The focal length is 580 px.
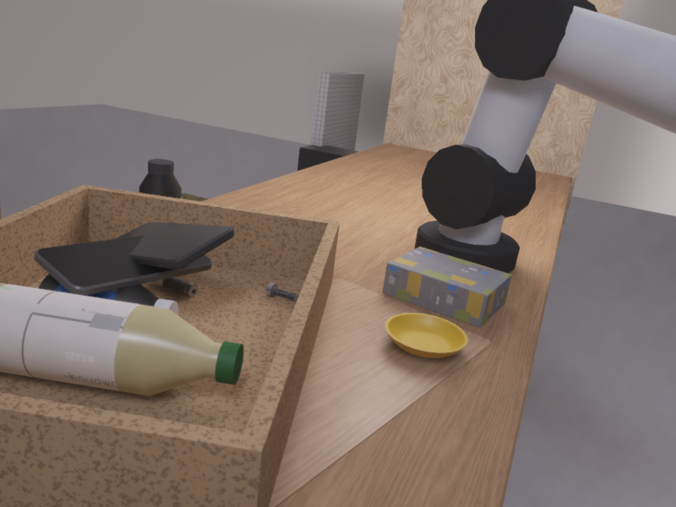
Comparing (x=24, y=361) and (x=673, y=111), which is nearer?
(x=24, y=361)

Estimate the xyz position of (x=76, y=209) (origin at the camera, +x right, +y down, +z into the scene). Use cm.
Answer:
(-28.8, -4.9, 63.8)

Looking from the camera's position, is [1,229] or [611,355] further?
[611,355]

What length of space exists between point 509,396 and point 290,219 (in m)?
0.298

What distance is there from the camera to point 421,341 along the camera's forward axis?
557mm

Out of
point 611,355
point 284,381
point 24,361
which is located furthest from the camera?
point 611,355

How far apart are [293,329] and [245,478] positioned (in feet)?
0.421

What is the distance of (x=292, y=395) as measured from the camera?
1.287 feet

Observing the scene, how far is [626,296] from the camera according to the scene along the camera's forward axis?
256.0 cm

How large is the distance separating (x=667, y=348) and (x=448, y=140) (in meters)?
1.178

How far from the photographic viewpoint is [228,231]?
50.6 centimetres

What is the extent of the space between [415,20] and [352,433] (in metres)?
1.468

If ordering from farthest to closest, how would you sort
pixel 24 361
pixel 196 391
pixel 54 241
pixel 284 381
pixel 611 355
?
pixel 611 355
pixel 54 241
pixel 196 391
pixel 24 361
pixel 284 381

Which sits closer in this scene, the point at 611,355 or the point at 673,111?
the point at 673,111

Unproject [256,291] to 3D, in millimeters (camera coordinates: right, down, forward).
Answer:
(-88, 41, 623)

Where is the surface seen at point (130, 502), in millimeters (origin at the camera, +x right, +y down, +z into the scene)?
(-106, 127, 295)

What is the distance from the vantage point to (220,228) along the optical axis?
0.517 meters

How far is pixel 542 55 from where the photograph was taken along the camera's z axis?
641 millimetres

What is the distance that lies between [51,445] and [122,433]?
0.039 m

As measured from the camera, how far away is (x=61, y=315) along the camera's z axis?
403 millimetres

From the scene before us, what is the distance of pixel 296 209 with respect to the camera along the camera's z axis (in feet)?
3.141

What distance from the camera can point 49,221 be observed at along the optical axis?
588 mm

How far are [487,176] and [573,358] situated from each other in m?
1.434
